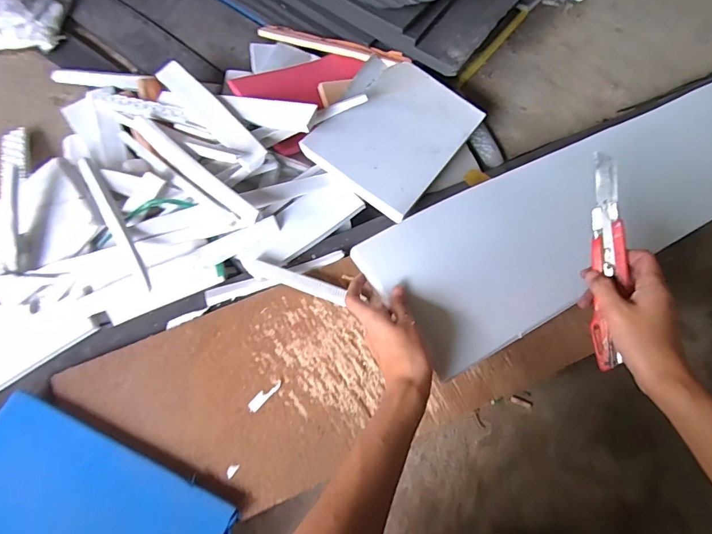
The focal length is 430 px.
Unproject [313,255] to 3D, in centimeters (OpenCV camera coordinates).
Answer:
(-5.6, -1.6, 55.6)

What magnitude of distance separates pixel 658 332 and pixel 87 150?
0.754m

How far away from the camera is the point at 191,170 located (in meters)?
0.544

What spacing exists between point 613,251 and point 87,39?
2.965ft

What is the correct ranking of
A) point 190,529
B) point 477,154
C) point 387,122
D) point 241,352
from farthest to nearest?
point 477,154
point 387,122
point 241,352
point 190,529

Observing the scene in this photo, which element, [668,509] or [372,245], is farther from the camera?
[668,509]

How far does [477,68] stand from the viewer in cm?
74.7

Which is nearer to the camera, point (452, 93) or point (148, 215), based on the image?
point (148, 215)

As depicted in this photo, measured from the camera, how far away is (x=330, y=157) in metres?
0.559

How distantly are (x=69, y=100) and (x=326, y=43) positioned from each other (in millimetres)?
452

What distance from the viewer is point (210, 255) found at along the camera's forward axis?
1.726 feet

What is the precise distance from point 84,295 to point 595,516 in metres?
0.658

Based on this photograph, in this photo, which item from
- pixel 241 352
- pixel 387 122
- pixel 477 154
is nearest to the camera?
pixel 241 352

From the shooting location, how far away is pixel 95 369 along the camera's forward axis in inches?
19.03

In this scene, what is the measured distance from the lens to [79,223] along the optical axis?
0.521m

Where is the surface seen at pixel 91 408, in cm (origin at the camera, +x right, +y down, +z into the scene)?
(-29.4, 15.7, 46.6)

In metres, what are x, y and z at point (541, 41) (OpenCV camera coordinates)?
(0.329, -0.401, 0.762)

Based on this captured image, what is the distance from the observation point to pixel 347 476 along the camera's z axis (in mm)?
298

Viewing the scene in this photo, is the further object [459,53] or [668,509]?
[459,53]

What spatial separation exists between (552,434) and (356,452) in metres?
0.337

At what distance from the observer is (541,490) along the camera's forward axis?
514 mm

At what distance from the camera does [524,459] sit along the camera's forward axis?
1.725 ft

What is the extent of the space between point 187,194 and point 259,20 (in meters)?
0.429
